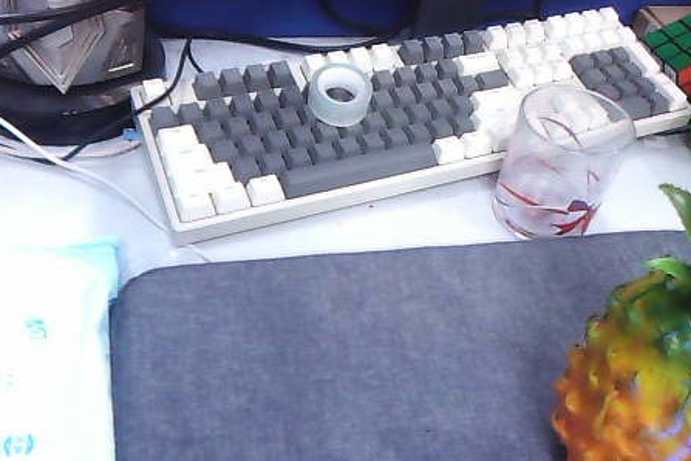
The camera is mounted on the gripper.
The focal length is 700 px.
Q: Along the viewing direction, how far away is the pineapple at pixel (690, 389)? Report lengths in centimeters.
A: 28.1 cm
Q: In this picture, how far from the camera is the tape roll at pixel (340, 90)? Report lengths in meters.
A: 0.525 m
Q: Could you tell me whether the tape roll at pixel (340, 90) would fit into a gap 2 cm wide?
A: Nope
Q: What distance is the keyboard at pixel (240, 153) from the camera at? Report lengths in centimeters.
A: 49.0 cm
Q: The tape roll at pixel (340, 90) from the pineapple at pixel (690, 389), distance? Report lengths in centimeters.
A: 32.8 cm
